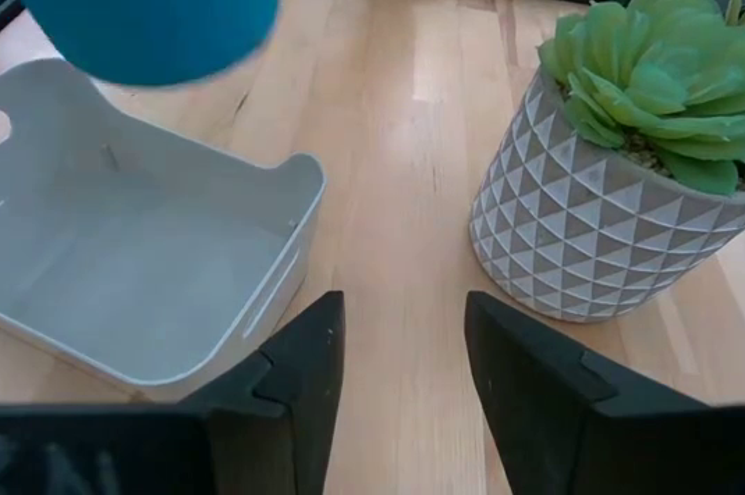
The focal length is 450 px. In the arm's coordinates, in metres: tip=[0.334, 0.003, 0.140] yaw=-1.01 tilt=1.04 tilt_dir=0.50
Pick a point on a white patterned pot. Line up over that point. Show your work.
White patterned pot: pixel (603, 231)
Spot straight below the gripper: (358, 461)
Gap right in the image ≈ 0.109 m
Gap up in the image ≈ 0.086 m
Image right, in the arm's axes = (cos(yaw), sin(yaw)) = (cos(-1.01), sin(-1.01)) = (0.532, -0.847)
Image up, in the arm's axes = (-sin(yaw), cos(yaw)) = (0.847, 0.532)
Move = gap right × image right + gap up × image up = 0.109 × (0.532, -0.847) + 0.086 × (0.847, 0.532) = (0.131, -0.047) m
Target = tip + move = (0.334, 0.003) + (0.131, -0.047) = (0.465, -0.044) m
Distance to move = √(0.131² + (-0.047)²) = 0.139 m
Lined up already (within 0.02 m)? 0.139 ≥ 0.02, so no
